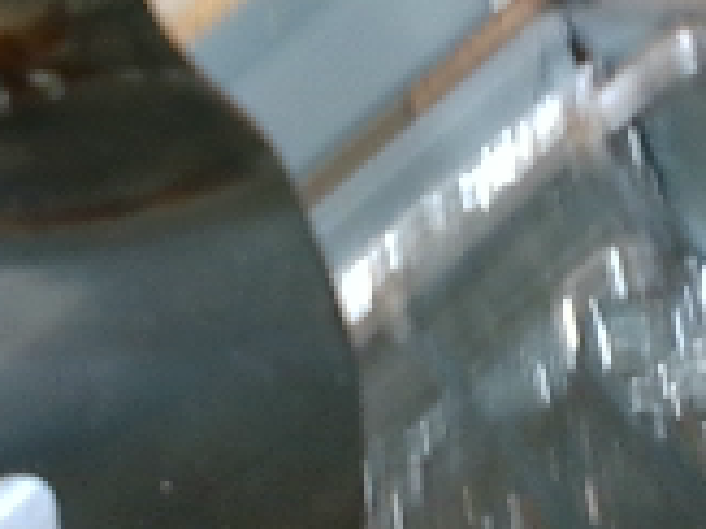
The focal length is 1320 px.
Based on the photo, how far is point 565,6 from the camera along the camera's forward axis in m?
0.157

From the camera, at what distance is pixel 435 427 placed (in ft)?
0.573

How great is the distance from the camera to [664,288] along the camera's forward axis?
17.5 centimetres

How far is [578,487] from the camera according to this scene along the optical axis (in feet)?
0.591

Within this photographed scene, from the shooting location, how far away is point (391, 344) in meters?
0.161

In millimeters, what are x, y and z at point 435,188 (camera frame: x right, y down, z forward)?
(10, -9, 155)

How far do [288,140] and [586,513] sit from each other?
65 mm

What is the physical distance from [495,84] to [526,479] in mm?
55

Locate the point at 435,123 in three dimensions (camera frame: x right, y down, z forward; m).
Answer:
(0.010, -0.017, 0.157)

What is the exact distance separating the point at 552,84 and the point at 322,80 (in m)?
0.029

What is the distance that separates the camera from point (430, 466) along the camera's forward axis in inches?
6.94

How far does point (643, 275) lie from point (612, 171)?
21mm

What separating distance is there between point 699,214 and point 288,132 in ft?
0.167

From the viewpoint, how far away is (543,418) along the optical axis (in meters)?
0.177

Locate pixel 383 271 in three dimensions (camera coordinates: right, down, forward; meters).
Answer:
(0.004, 0.001, 0.154)

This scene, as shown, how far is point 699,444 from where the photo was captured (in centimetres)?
18.1

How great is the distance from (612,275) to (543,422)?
0.022 m

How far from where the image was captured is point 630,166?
16.0 cm
